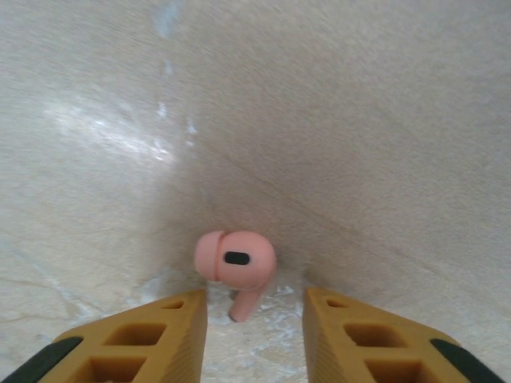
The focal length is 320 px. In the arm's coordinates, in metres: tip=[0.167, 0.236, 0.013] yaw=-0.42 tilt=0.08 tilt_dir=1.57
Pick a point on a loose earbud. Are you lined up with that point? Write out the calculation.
Loose earbud: pixel (235, 261)
Where the gripper would land: (256, 299)
Offset right in the picture ≈ -0.005 m
Offset up in the picture ≈ 0.019 m
Picture right, in the arm's axes = (cos(yaw), sin(yaw)) = (cos(-0.42), sin(-0.42)) = (0.913, -0.408)
Picture up, in the arm's axes = (-sin(yaw), cos(yaw)) = (0.408, 0.913)
Move = offset right · picture right + offset up · picture up = -0.005 · (0.913, -0.408) + 0.019 · (0.408, 0.913) = (0.003, 0.019) m
Goal = tip + move = (0.167, 0.236) + (0.003, 0.019) = (0.170, 0.255) m
Length of the move = √(0.003² + 0.019²) = 0.019 m
Lined up (within 0.02 m)? 0.019 < 0.02, so yes
